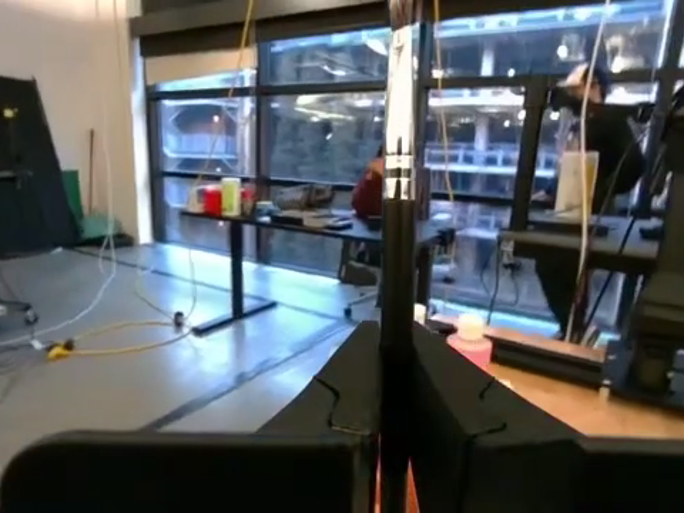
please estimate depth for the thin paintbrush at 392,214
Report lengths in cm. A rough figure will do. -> 8 centimetres.
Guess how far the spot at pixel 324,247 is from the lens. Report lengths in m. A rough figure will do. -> 4.11 metres.
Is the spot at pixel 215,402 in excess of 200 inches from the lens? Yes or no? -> No.
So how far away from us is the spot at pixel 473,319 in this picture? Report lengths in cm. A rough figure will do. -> 52 centimetres.
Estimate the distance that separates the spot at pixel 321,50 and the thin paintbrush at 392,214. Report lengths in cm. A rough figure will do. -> 419 centimetres.
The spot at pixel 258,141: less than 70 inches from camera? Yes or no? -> No.
